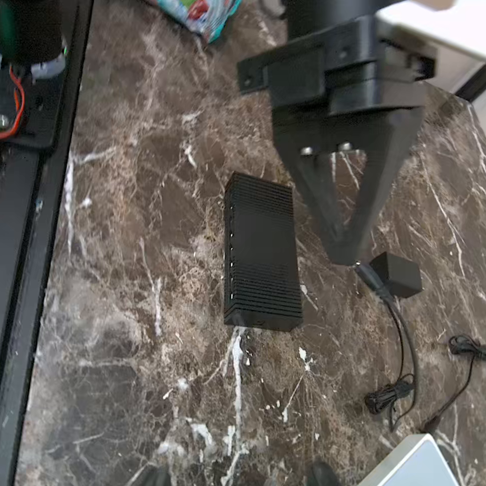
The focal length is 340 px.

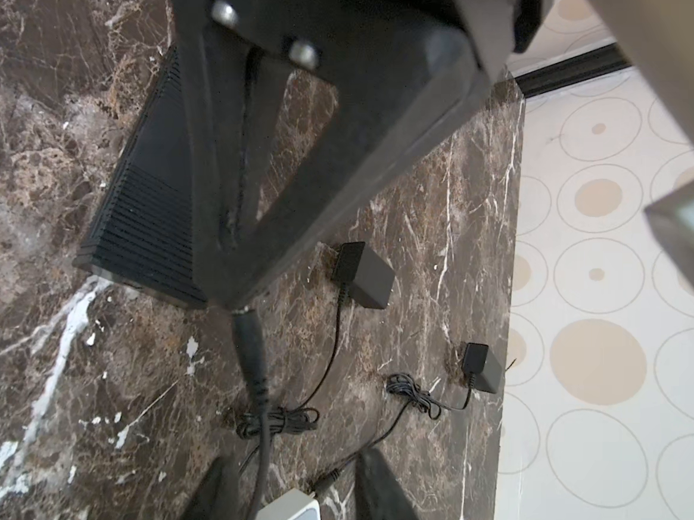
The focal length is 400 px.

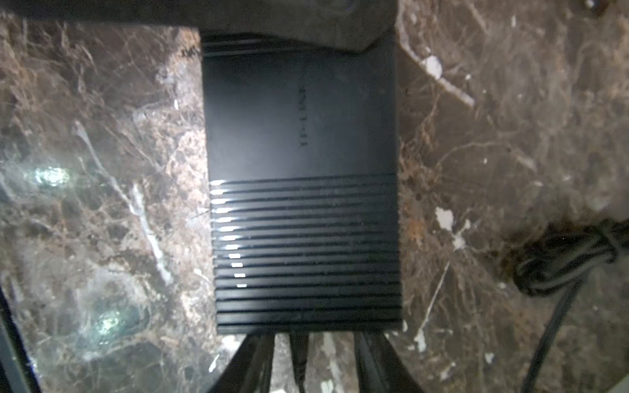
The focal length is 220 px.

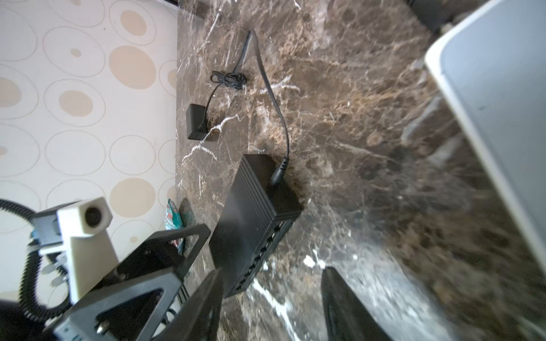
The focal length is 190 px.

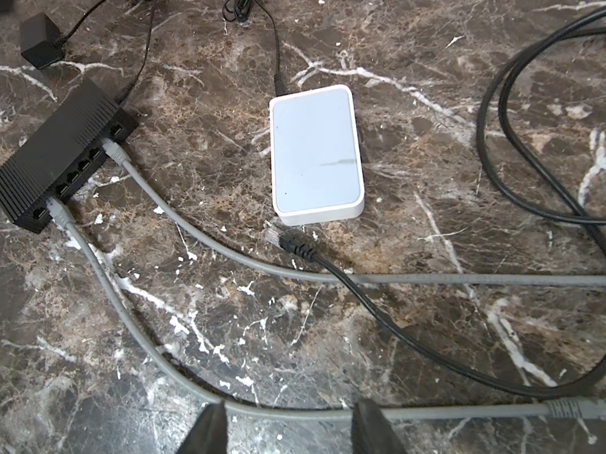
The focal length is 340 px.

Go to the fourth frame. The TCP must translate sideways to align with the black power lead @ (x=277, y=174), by 0.6 cm right.
